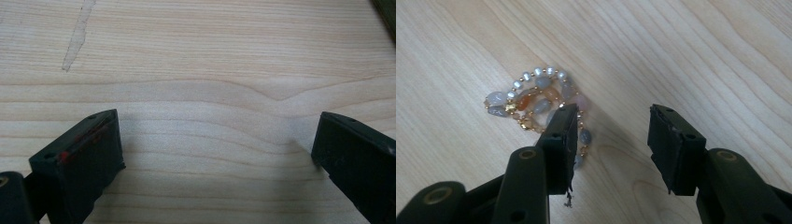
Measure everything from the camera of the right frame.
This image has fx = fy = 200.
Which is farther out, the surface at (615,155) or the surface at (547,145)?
surface at (615,155)

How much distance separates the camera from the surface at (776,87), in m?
0.124

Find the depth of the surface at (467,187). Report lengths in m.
0.124

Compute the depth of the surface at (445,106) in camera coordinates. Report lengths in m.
0.128

